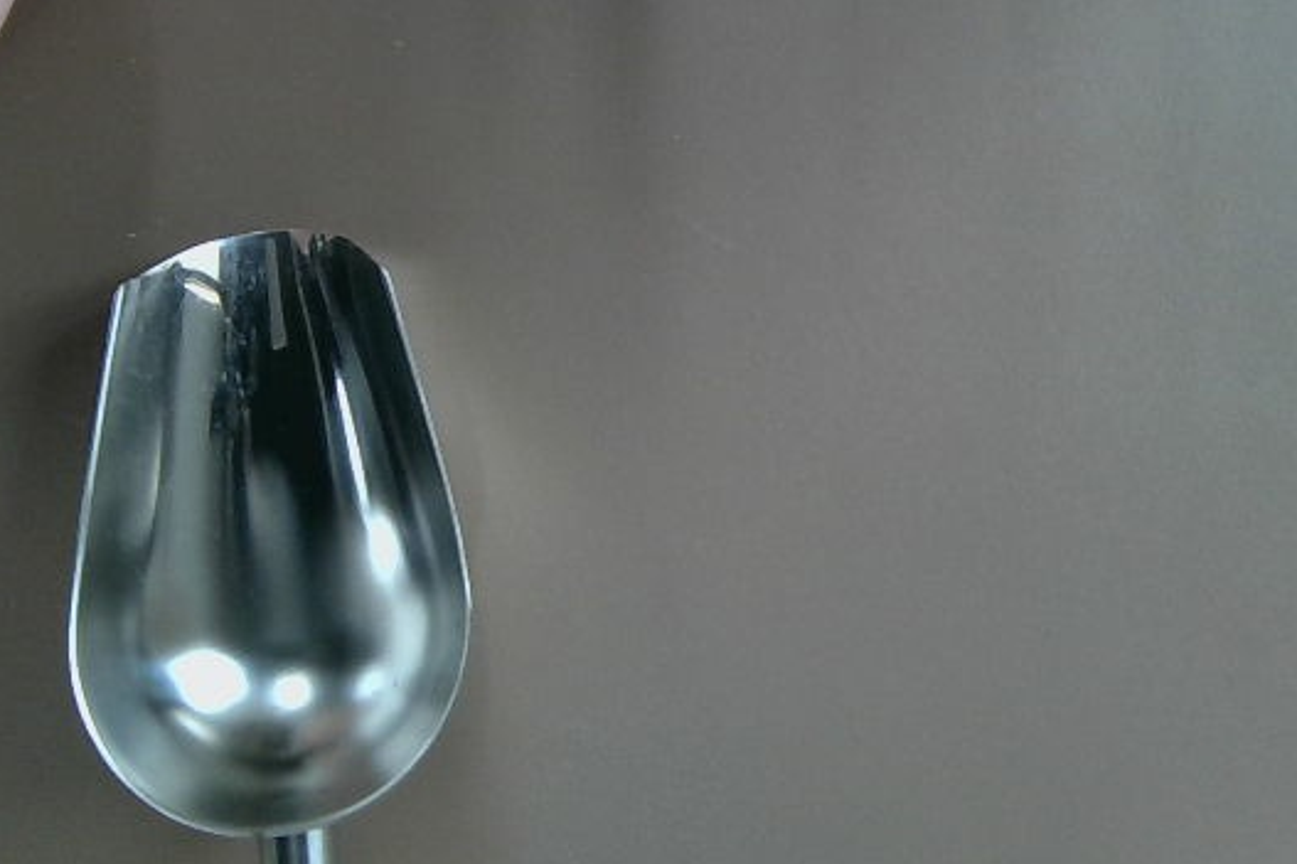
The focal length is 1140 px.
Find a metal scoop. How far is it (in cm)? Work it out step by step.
Pixel: (267, 626)
Opposite edges: (245, 832), (312, 235)
Size in pixels = sqrt((312 - 245)^2 + (832 - 235)^2) = 601 px
True size: about 14.7 cm
Depth = focal length * true size / size in pixels = 1140 * 14.7 / 601 = 27.9 cm
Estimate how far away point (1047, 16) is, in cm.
31.4
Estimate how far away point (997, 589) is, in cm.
32.2
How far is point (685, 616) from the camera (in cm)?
31.9
